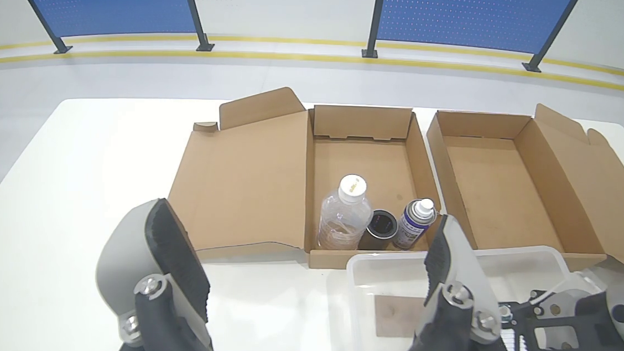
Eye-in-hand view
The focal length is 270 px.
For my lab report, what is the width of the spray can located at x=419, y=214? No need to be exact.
0.04 m

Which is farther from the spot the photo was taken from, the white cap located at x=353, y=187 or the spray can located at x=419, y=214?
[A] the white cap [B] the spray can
B

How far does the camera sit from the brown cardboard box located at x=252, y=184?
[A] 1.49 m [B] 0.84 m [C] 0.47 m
C

